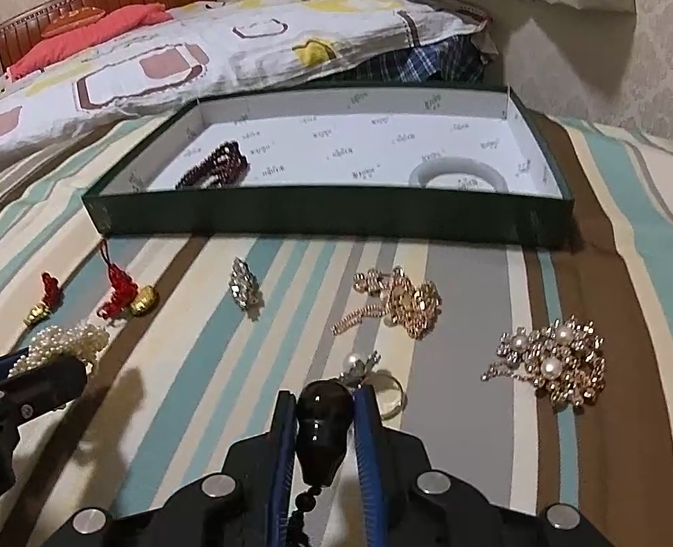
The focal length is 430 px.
Is the black bead pendant at [322, 435] nearer to the camera than the pearl brooch at [557, 362], or the other way round? Answer in a sentence.
Comparing the pearl brooch at [557, 362] and the black bead pendant at [322, 435], the smaller distance from the camera belongs to the black bead pendant.
How far into the scene is the surface at [660, 321], counting from the camera? Answer in a sentence.
The picture puts the surface at [660, 321] at a depth of 175 mm.
How far apart, point to point, are the surface at [41, 24] and the surface at [90, 198]? Answer in a sentence.
The distance from the surface at [41, 24] to the surface at [90, 198] is 2550 mm.
Depth reading at the surface at [28, 18]? Answer in a sentence.
The camera sees the surface at [28, 18] at a depth of 1647 mm.
